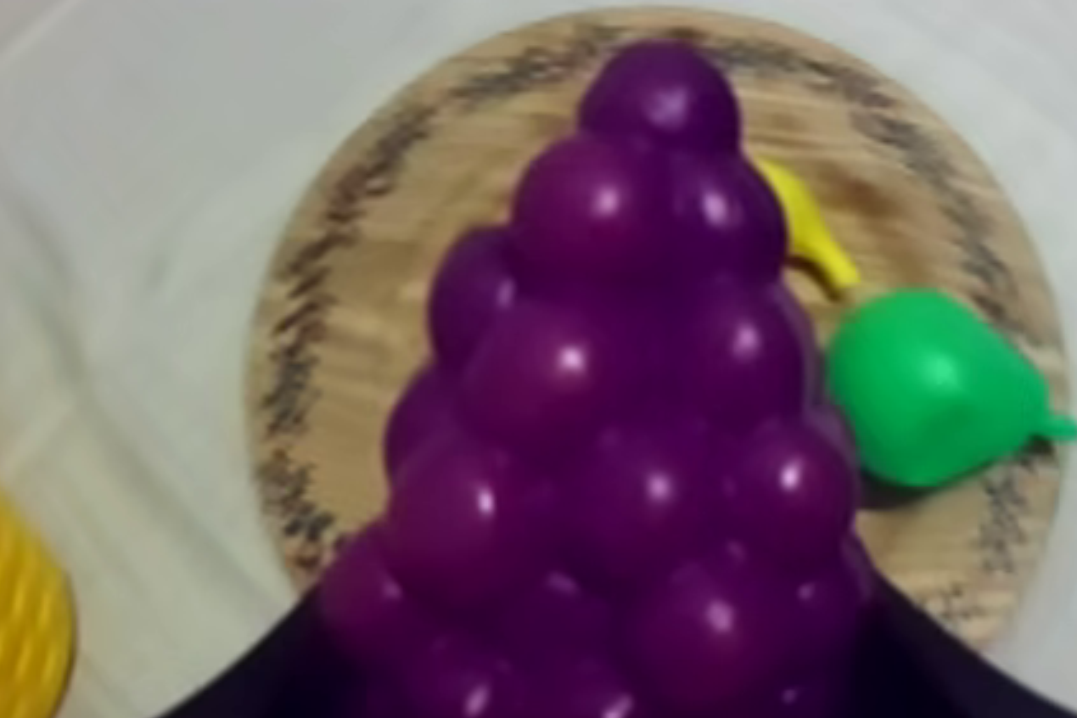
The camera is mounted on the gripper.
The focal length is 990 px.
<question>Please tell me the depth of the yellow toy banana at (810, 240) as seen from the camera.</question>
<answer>Around 15 inches.</answer>
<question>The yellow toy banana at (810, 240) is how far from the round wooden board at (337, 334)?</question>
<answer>They're about 8 inches apart.</answer>
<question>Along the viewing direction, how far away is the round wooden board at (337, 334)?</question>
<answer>About 15 inches.</answer>
